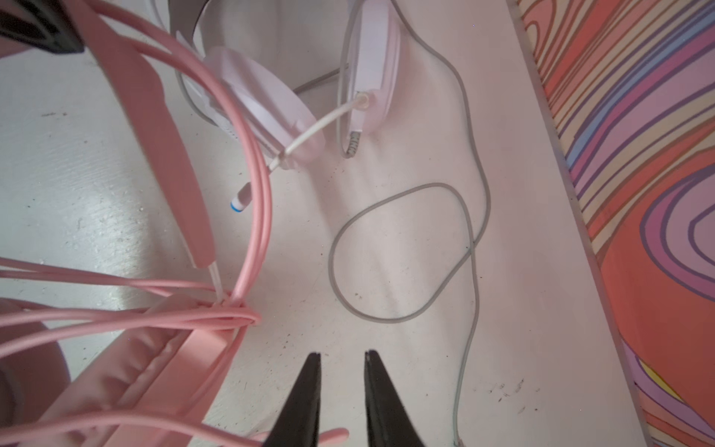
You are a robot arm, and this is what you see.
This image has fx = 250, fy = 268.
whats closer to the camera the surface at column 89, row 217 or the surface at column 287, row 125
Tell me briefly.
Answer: The surface at column 287, row 125 is nearer.
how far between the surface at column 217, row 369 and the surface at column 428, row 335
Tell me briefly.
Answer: The distance is about 22.9cm.
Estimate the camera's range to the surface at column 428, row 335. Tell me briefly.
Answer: The camera is 27.7cm from the surface at column 428, row 335.
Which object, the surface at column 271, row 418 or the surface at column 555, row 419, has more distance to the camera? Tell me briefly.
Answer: the surface at column 555, row 419
